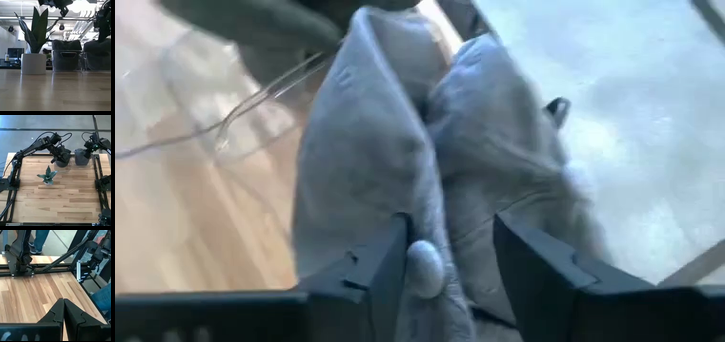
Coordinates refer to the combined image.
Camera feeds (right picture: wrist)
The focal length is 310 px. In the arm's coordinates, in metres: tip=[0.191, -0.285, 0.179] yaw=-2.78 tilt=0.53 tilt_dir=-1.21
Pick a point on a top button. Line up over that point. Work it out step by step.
Top button: at (422, 268)
Going straight down, the gripper lands at: (448, 224)
Error right in the image: about -0.010 m
Error up in the image: about -0.013 m
Image right, in the arm's axes = (cos(yaw), sin(yaw)) = (cos(-2.78), sin(-2.78)) = (-0.935, -0.354)
Image up, in the arm's axes = (-sin(yaw), cos(yaw)) = (0.354, -0.935)
Move = error right * image right + error up * image up = -0.010 * (-0.935, -0.354) + (-0.013) * (0.354, -0.935) = (0.005, 0.016) m
New position = tip + move = (0.191, -0.285) + (0.005, 0.016) = (0.196, -0.269) m
Distance to move = sqrt(0.005^2 + 0.016^2) = 0.017 m
Already lined up (within 0.02 m)? 0.017 < 0.02, so yes
